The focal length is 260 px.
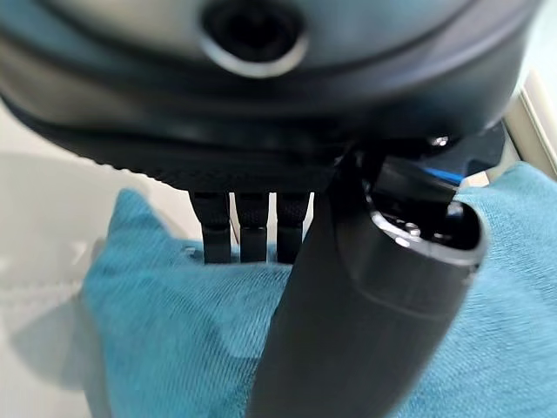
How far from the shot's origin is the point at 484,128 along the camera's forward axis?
61 mm

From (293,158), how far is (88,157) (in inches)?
2.00

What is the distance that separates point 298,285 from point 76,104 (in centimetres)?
7.0

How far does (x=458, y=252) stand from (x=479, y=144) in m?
0.029

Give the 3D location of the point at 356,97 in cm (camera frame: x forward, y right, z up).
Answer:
(5.2, 1.3, 2.4)

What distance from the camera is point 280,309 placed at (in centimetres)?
9.4

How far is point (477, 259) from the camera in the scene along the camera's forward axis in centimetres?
6.3

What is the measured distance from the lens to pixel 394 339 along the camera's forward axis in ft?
0.231

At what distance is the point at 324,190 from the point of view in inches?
3.31

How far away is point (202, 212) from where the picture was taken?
0.381 feet

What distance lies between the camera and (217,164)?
6.4 centimetres

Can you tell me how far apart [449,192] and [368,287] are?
0.102 feet

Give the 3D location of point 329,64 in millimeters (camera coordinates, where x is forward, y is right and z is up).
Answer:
(48, 7, 28)

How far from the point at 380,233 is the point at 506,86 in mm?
39

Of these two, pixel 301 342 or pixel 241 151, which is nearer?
pixel 241 151

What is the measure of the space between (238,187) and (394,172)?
0.045m

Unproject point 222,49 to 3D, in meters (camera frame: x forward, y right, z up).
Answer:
(0.046, -0.012, 0.030)

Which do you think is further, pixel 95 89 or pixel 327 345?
pixel 327 345

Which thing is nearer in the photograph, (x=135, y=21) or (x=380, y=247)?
(x=135, y=21)

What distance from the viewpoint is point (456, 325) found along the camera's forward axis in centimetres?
10.0

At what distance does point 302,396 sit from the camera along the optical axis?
0.087 m
